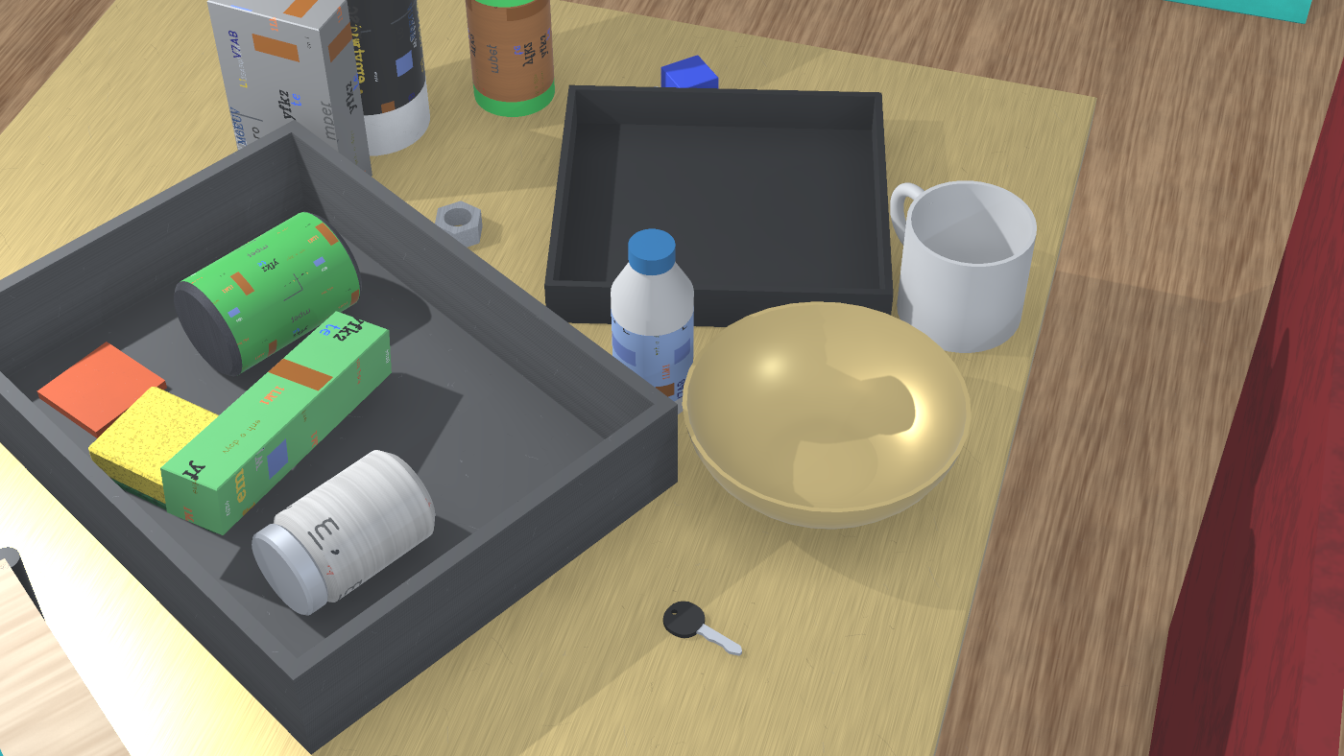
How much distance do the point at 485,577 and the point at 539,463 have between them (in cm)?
13.6

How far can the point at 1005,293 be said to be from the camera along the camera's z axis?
52.46 inches

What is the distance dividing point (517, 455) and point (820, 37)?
1.546m

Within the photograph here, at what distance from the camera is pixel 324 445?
4.271 feet

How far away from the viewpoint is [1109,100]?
2620 mm

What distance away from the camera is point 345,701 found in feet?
3.721

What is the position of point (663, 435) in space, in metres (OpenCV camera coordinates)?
(-0.005, 0.036, 1.237)

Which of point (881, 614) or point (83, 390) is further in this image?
point (83, 390)

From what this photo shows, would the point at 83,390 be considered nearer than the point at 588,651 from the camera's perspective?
No

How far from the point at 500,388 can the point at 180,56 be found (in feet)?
1.563

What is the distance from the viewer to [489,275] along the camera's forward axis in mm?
1311

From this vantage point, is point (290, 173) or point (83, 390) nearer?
point (83, 390)

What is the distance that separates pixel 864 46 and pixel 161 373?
155.8cm

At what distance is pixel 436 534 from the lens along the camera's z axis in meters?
1.249

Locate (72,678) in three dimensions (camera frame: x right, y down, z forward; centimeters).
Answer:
(-30.2, 15.2, 98.3)

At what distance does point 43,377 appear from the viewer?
134.6 cm

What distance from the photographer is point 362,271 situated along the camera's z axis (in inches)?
55.88
